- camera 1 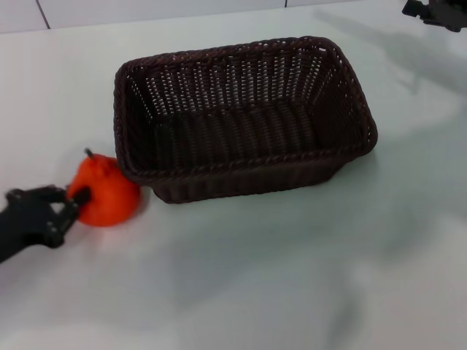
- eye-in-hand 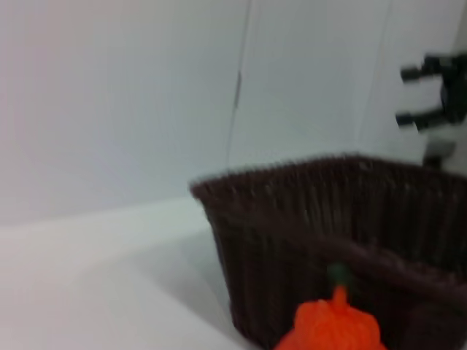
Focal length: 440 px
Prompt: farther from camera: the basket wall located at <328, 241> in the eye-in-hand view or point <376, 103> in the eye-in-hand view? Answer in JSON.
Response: {"answer": "point <376, 103> in the eye-in-hand view"}

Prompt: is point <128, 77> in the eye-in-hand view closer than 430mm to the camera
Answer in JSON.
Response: {"answer": false}

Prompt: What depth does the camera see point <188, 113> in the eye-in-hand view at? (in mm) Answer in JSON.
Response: {"answer_mm": 630}

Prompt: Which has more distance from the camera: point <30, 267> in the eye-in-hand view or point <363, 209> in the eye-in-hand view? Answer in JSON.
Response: {"answer": "point <363, 209> in the eye-in-hand view"}

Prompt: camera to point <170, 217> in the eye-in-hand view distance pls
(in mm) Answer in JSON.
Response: {"answer_mm": 622}

